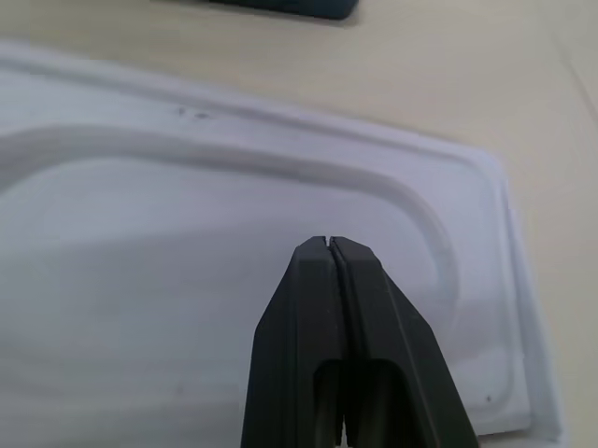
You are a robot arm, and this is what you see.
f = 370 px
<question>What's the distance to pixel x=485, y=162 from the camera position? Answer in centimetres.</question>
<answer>Somewhere near 14.2 centimetres.</answer>
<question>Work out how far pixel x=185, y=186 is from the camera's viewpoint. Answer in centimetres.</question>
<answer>It's roughly 9.9 centimetres from the lens.</answer>
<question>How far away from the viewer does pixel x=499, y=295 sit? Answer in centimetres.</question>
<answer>Roughly 11.7 centimetres.</answer>
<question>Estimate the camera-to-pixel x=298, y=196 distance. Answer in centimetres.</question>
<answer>It's roughly 10.9 centimetres from the lens.</answer>
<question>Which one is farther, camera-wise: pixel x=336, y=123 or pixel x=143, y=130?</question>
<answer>Pixel x=336, y=123 is the more distant one.</answer>
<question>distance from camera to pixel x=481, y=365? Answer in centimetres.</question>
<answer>Approximately 10.5 centimetres.</answer>
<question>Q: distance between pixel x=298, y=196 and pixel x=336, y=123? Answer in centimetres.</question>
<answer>roughly 3.2 centimetres</answer>
